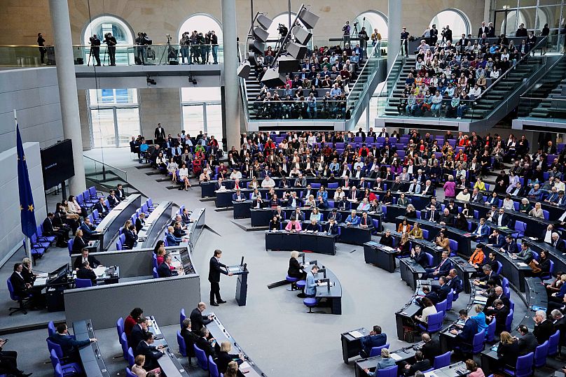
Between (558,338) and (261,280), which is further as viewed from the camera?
(261,280)

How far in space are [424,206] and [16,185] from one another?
1352cm

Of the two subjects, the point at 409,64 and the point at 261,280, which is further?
the point at 409,64

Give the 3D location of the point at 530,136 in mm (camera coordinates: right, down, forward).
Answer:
(12287, -2607, 28688)

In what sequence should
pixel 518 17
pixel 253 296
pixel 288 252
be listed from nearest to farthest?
pixel 253 296 < pixel 288 252 < pixel 518 17

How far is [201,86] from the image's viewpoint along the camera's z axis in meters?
30.2

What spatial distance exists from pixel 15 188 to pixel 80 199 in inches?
142

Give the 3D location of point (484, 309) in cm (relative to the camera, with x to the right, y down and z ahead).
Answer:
(430, 259, 1235)

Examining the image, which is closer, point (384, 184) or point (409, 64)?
point (384, 184)

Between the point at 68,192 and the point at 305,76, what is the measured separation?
42.0ft

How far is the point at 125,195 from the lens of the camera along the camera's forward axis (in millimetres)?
22625

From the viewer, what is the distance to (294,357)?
39.3 feet

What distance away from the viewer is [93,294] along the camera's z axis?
12.6 m

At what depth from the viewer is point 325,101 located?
26250 mm

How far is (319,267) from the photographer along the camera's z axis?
597 inches

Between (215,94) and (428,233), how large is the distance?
22.4m

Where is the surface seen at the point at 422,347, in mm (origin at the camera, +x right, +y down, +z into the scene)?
(2550, 2929, 10602)

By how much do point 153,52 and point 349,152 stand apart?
1135 centimetres

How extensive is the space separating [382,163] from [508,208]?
21.9ft

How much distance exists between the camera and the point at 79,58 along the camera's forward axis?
2792 cm

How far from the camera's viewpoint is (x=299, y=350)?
12281 mm

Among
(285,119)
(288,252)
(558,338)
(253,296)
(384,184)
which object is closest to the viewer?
(558,338)

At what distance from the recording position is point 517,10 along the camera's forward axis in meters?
32.9
